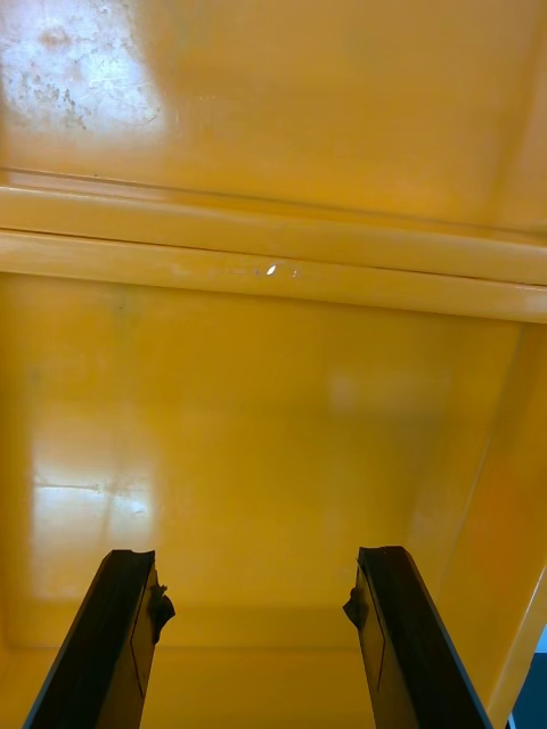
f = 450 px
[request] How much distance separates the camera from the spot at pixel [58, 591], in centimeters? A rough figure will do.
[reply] 29 centimeters
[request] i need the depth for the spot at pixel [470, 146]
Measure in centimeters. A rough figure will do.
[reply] 22 centimeters
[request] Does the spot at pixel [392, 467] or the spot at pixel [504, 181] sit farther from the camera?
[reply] the spot at pixel [392, 467]
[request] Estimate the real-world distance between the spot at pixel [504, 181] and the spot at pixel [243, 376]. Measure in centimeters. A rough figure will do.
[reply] 17 centimeters
